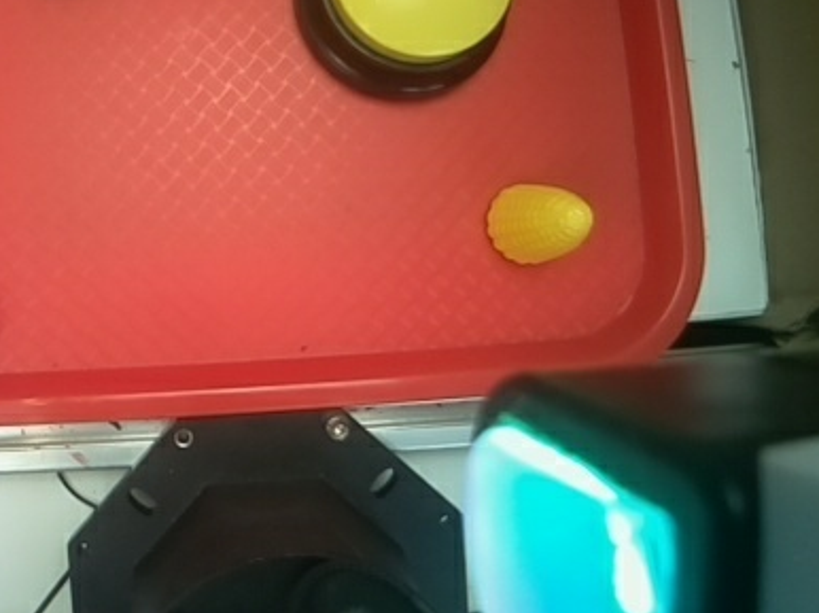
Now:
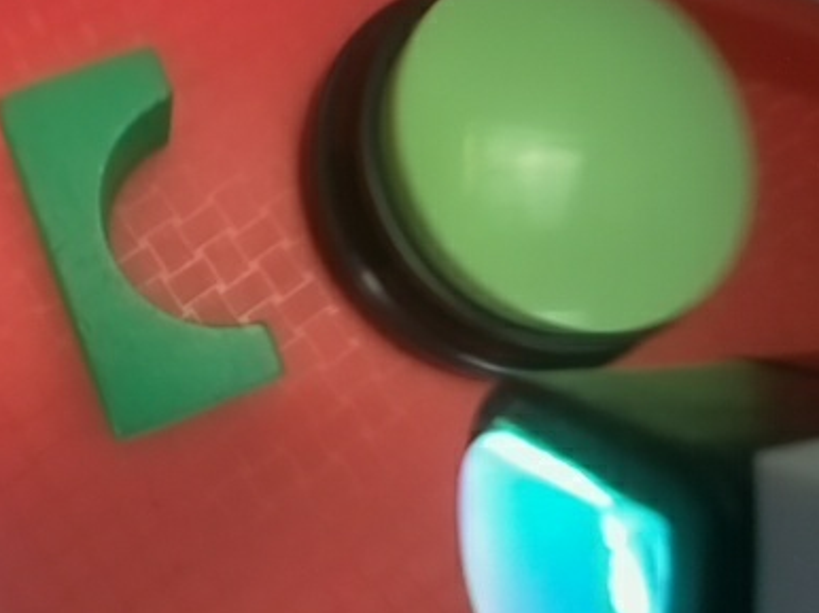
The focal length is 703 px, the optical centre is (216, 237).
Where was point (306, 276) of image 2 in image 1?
out of view
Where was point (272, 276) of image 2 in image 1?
out of view
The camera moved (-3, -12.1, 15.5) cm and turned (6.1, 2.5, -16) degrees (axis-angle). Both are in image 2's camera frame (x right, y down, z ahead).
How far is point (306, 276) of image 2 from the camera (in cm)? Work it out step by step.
In image 1: out of view, so can't triangulate
Estimated depth ≈ 13.7 cm
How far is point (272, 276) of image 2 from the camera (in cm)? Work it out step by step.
In image 1: out of view, so can't triangulate
Estimated depth ≈ 13.7 cm
